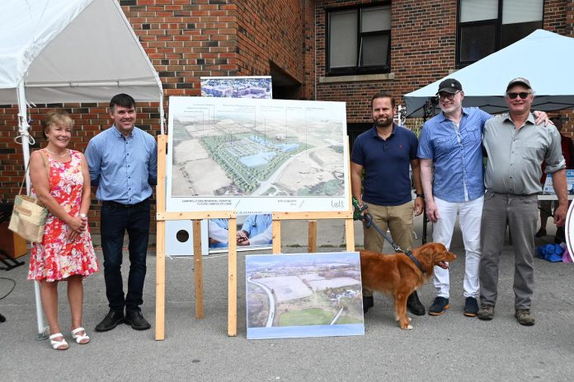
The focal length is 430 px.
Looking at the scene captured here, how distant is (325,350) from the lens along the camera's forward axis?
3.33 metres

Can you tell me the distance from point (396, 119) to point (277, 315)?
6.55 meters

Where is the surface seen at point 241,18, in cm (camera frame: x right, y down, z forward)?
(-70, -265, 660)

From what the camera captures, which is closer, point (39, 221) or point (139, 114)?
point (39, 221)

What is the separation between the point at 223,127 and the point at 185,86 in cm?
302

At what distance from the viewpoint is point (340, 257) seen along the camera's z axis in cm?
366

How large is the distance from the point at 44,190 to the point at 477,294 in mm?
3877

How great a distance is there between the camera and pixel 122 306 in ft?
12.8

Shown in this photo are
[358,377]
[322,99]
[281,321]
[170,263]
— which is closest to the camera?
[358,377]

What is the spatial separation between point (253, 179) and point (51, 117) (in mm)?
1658

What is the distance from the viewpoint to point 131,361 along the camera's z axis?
10.6ft

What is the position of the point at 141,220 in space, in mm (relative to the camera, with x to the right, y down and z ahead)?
(-1297, 261, 3836)

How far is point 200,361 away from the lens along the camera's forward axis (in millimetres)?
3197

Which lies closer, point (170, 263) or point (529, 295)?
point (529, 295)

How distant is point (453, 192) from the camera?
3934 mm

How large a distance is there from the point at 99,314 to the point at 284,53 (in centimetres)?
685

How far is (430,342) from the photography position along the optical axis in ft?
11.3

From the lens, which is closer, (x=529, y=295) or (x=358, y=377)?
(x=358, y=377)

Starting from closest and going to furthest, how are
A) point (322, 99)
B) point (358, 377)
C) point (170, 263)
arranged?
point (358, 377), point (170, 263), point (322, 99)

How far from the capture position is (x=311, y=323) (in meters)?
3.56

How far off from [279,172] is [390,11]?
8.95 m

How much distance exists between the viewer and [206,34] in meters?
6.39

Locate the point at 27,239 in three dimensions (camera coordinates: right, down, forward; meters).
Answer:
(-1.97, 0.37, 3.28)
